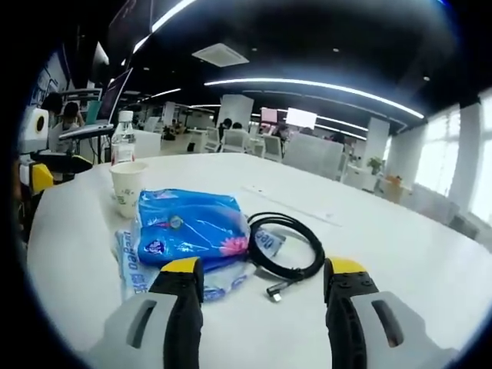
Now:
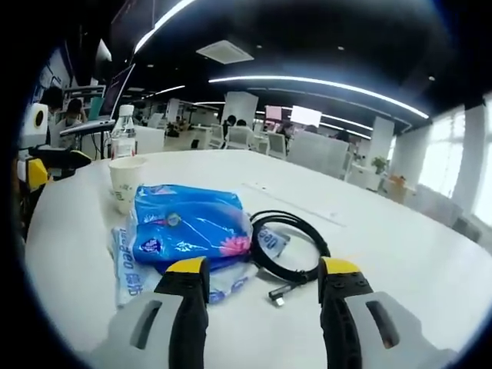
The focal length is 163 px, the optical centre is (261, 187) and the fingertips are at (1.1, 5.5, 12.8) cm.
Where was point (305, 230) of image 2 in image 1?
[300, 230]
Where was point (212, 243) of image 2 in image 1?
[212, 243]
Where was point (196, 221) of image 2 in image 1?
[197, 223]
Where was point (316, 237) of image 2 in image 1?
[311, 237]
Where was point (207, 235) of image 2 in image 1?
[207, 236]
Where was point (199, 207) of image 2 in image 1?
[199, 210]
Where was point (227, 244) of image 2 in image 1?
[227, 244]
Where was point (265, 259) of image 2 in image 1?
[262, 258]
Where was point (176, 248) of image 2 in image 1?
[178, 249]
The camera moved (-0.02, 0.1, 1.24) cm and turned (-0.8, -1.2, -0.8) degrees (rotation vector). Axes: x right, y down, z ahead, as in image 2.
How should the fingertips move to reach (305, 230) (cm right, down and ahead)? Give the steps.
Match in image 1: (300, 230)
Lens distortion: small
Without the rotation = (300, 230) rotated by (0.8, 1.2, 0.8) degrees = (303, 228)
Parallax in x = 303 - 305 = -2 px, too small to triangulate
Depth by eye: about 26.0 cm
Right of the camera: about 7.4 cm
Down from the camera: about 7.1 cm
From the fingertips = (right, down, depth) - fingertips = (7.4, 7.1, 26.0) - (1.1, 5.5, 12.8) = (6.3, 1.6, 13.2) cm
Would closing now pinch that exact spot? no
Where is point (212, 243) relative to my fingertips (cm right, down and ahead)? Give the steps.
Match in image 1: (212, 243)
Lens distortion: small
Without the rotation = (212, 243) rotated by (0.8, 1.2, 0.8) degrees = (215, 239)
Parallax in y = 239 - 243 = -4 px, too small to triangulate
Depth by eye: about 16.2 cm
Right of the camera: about -5.2 cm
Down from the camera: about 5.9 cm
From the fingertips = (right, down, depth) - fingertips = (-5.2, 5.9, 16.2) - (1.1, 5.5, 12.8) = (-6.3, 0.4, 3.4) cm
Would closing now pinch that exact spot? no
